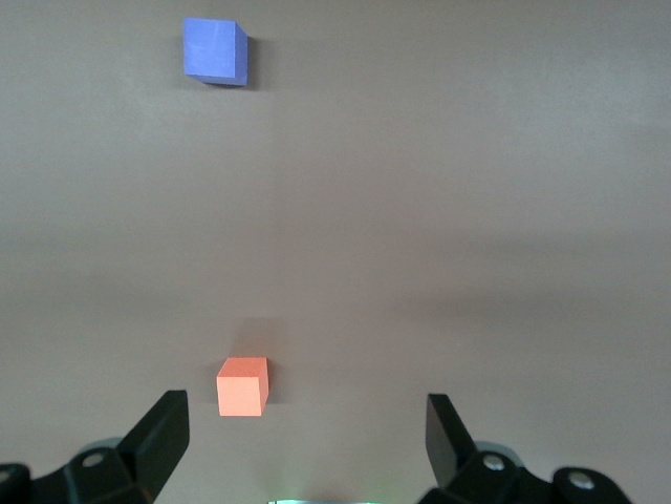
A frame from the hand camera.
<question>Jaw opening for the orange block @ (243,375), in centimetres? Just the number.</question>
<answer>7.2</answer>
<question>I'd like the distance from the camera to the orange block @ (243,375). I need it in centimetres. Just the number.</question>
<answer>57.3</answer>
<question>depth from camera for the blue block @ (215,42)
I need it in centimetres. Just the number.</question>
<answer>45.8</answer>
